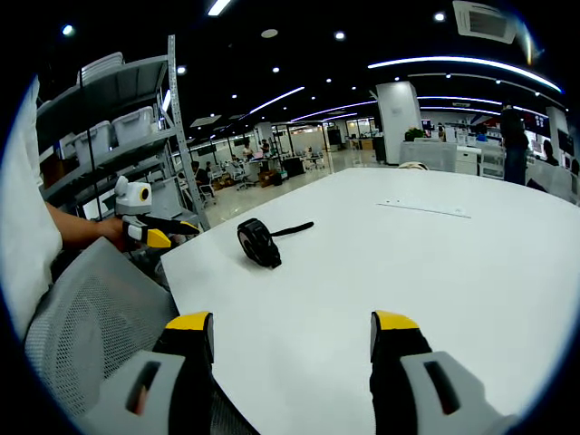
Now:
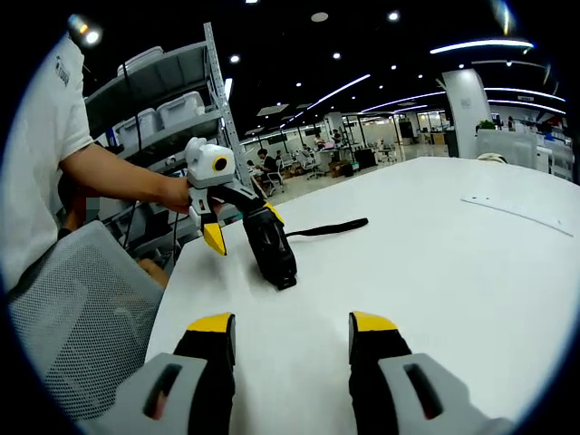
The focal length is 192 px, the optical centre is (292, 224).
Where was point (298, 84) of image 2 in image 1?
[234, 96]
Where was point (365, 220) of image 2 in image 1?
[312, 223]
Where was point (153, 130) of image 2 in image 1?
[107, 144]
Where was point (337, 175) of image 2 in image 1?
[266, 184]
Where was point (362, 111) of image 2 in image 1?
[292, 121]
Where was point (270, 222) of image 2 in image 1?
[263, 226]
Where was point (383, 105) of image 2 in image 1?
[314, 114]
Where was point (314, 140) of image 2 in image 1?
[243, 150]
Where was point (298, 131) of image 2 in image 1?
[227, 142]
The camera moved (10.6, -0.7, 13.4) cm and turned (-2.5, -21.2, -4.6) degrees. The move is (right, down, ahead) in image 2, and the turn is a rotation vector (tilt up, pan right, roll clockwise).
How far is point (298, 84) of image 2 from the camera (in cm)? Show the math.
Match in image 1: (234, 96)
Lens distortion: too large to triangulate
Estimated depth ≈ 382.4 cm
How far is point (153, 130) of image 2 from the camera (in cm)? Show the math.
Match in image 1: (107, 144)
Lens distortion: too large to triangulate
Estimated depth ≈ 85.2 cm
